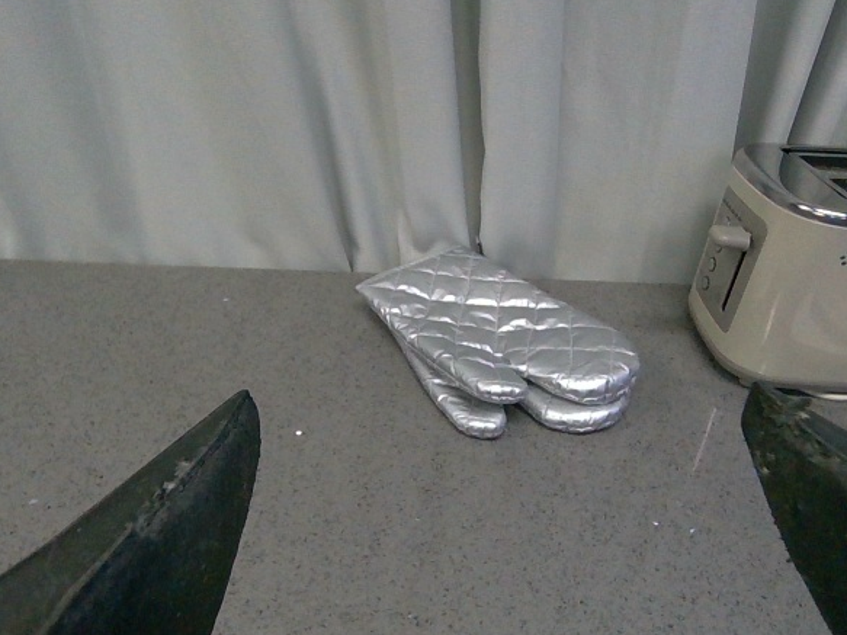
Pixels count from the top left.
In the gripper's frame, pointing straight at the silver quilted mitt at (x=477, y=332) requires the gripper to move down.
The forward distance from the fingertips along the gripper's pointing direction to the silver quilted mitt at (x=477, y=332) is 0.371 meters.
